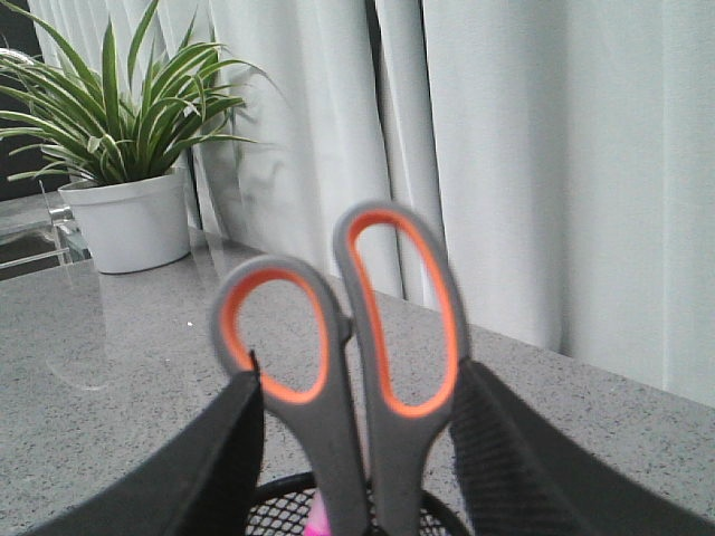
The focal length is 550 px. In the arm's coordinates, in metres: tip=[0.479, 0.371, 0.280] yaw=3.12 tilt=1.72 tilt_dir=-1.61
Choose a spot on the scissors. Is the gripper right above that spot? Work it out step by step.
Scissors: pixel (336, 448)
Where the gripper would land: (366, 414)
Gap right in the image ≈ -0.007 m
Gap up in the image ≈ -0.004 m
Image right, in the arm's axes = (cos(yaw), sin(yaw)) = (cos(3.12), sin(3.12)) = (-1.000, 0.022)
Image up, in the arm's axes = (-sin(yaw), cos(yaw)) = (-0.022, -1.000)
Move = gap right × image right + gap up × image up = -0.007 × (-1.000, 0.022) + (-0.004) × (-0.022, -1.000) = (0.007, 0.004) m
Goal = tip + move = (0.479, 0.371) + (0.007, 0.004) = (0.486, 0.375) m
Distance to move = √(0.007² + 0.004²) = 0.008 m
Lined up (within 0.02 m)? 0.008 < 0.02, so yes
